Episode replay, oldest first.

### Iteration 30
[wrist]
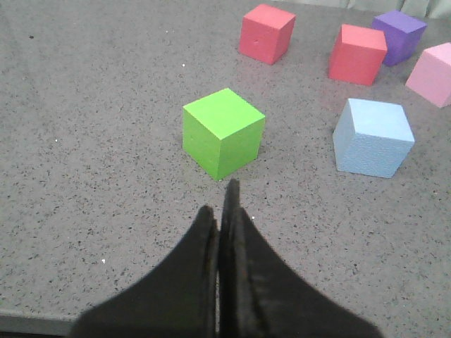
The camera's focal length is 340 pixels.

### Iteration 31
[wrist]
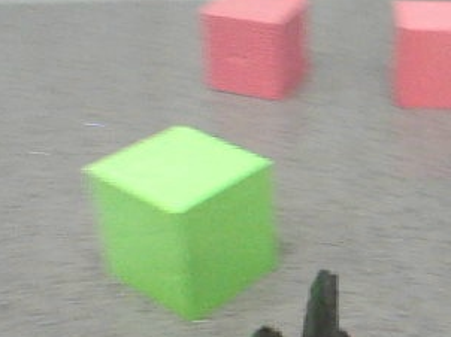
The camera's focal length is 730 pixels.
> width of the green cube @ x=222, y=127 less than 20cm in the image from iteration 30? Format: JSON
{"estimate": true}
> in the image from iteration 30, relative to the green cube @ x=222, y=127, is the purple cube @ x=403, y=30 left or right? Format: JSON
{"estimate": "right"}
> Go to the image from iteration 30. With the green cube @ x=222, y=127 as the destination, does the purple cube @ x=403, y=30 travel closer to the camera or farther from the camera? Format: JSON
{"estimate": "closer"}
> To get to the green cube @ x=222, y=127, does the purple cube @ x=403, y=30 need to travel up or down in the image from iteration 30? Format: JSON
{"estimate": "down"}
